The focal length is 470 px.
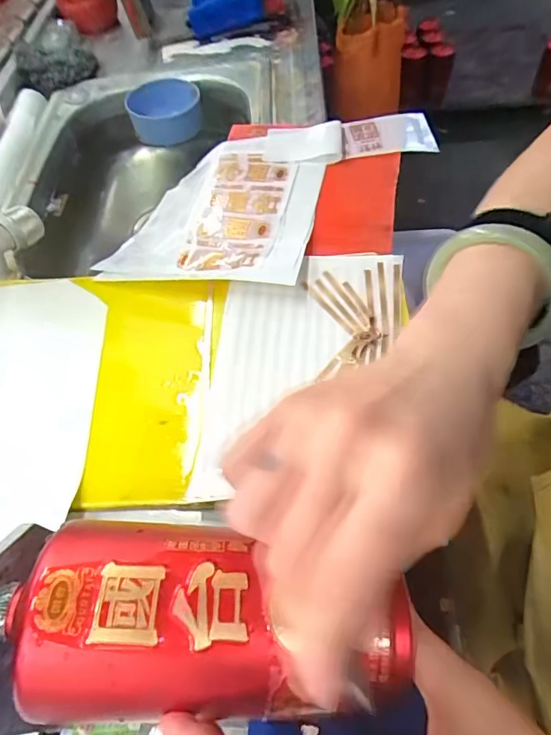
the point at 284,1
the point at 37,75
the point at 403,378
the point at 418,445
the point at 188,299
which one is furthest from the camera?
the point at 284,1

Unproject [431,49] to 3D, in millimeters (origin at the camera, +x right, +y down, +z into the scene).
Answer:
(618, -1258, 1846)

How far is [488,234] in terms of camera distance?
25.1 cm

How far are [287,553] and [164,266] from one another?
39.1cm

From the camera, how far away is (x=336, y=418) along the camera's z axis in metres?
0.17

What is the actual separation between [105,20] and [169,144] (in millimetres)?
391

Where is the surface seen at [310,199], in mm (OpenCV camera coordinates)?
(40, -193, 536)

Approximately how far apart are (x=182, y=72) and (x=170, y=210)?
0.33 meters

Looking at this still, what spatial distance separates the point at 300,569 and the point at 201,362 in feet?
0.94

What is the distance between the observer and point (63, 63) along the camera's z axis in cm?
74.6

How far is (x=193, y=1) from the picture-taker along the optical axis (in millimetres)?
785

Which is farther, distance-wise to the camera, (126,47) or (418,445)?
(126,47)

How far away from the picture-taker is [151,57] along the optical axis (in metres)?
0.83

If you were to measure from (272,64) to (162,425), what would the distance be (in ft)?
2.10

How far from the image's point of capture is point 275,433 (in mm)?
185

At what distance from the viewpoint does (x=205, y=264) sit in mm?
472

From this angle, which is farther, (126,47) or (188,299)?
(126,47)

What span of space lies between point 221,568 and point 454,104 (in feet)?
7.24

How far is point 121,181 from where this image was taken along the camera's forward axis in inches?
26.79

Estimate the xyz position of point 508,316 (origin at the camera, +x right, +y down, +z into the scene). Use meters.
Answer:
(0.109, -0.024, 0.218)

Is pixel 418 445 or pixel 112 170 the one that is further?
pixel 112 170

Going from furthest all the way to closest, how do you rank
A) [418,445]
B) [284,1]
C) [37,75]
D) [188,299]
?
[284,1] → [37,75] → [188,299] → [418,445]

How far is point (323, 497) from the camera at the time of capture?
0.16 meters
